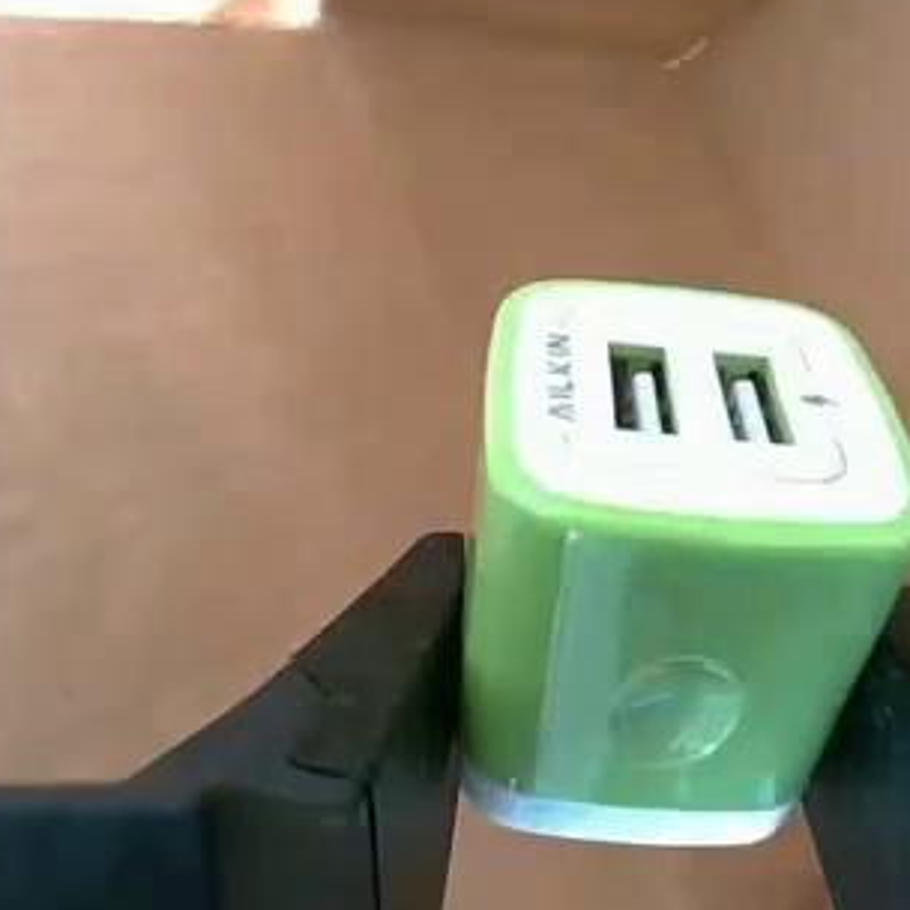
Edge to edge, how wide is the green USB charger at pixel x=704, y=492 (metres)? Roughly 0.031 m.
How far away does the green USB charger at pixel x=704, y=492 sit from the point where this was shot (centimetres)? Around 6.7 cm.
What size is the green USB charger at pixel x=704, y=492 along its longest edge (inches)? My estimate is 1.9 in.
